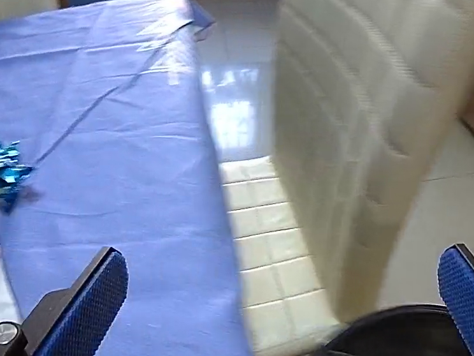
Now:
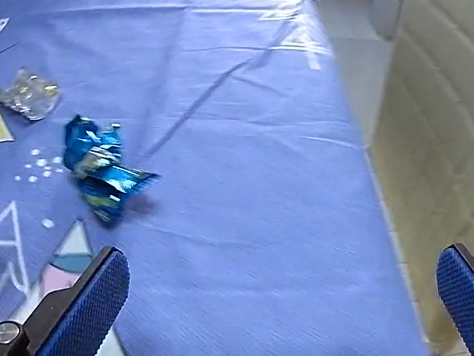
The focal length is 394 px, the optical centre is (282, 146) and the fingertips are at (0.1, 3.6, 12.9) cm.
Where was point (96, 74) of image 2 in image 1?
[8, 109]
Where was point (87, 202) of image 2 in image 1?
out of view
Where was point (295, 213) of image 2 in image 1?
[136, 190]
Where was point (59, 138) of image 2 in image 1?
out of view
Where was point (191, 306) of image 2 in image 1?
[60, 259]
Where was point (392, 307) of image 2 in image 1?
[204, 253]
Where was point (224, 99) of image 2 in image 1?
[97, 116]
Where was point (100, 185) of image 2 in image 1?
out of view
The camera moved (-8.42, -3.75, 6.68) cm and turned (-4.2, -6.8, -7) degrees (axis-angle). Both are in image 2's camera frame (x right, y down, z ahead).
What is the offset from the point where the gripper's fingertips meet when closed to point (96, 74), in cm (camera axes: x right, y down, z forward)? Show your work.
In image 1: (8, 109)
Lens distortion: too large to triangulate
Depth by eye ≈ 31.1 cm
Right of the camera ≈ -16.1 cm
Down from the camera ≈ -6.3 cm
Offset = (right, down, depth) - fingertips = (-16.1, -6.3, 31.1) - (0.1, 3.6, 12.9) = (-16.2, -9.9, 18.2) cm
Between the fingers? no
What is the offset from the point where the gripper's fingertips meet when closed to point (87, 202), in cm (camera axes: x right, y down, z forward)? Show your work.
In image 1: out of view, so can't triangulate
Depth by eye ≈ 19.5 cm
Right of the camera ≈ -10.6 cm
Down from the camera ≈ 3.1 cm
Offset = (right, down, depth) - fingertips = (-10.6, 3.1, 19.5) - (0.1, 3.6, 12.9) = (-10.7, -0.5, 6.6) cm
Between the fingers? no
